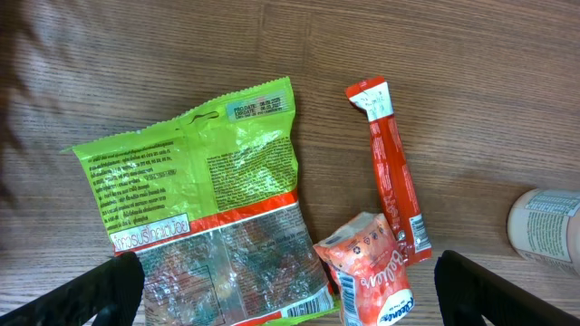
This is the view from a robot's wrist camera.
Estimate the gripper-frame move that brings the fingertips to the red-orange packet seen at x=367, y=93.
right: 5.8 centimeters, up: 2.2 centimeters and forward: 15.1 centimeters

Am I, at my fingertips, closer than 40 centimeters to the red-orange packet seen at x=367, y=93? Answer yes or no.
yes

